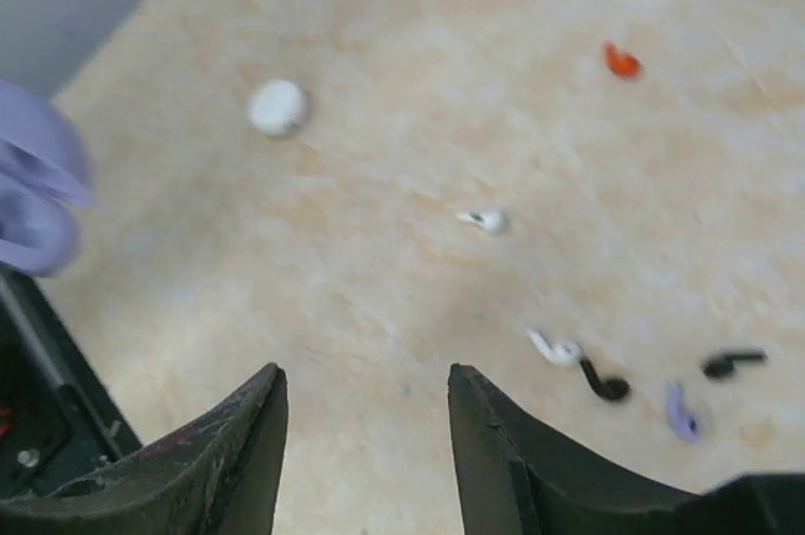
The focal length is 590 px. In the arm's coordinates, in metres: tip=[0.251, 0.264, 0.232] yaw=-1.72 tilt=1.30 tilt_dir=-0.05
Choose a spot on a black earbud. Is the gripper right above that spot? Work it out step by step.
Black earbud: at (597, 382)
Spot straight below the gripper: (499, 471)
Gap right in the image: about 0.060 m
Gap up in the image: about 0.045 m
Image right, in the arm's axes = (cos(yaw), sin(yaw)) = (cos(-1.72), sin(-1.72)) = (-0.149, -0.989)
Image up, in the arm's axes = (-sin(yaw), cos(yaw)) = (0.989, -0.149)
Move = gap right * image right + gap up * image up = 0.060 * (-0.149, -0.989) + 0.045 * (0.989, -0.149) = (0.036, -0.066) m
Target = tip + move = (0.251, 0.264) + (0.036, -0.066) = (0.287, 0.198) m
Length of the move = sqrt(0.036^2 + (-0.066)^2) = 0.075 m
Lined up (within 0.02 m)? 0.075 >= 0.02, so no
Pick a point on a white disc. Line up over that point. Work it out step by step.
White disc: at (277, 107)
Spot straight below the gripper: (499, 471)
Gap right in the image: about -0.153 m
Gap up in the image: about 0.284 m
Image right, in the arm's axes = (cos(yaw), sin(yaw)) = (cos(-1.72), sin(-1.72)) = (-0.149, -0.989)
Image up, in the arm's axes = (-sin(yaw), cos(yaw)) = (0.989, -0.149)
Move = gap right * image right + gap up * image up = -0.153 * (-0.149, -0.989) + 0.284 * (0.989, -0.149) = (0.304, 0.109) m
Target = tip + move = (0.251, 0.264) + (0.304, 0.109) = (0.555, 0.373) m
Length of the move = sqrt(0.304^2 + 0.109^2) = 0.323 m
Already lined up (within 0.02 m)? 0.323 >= 0.02, so no
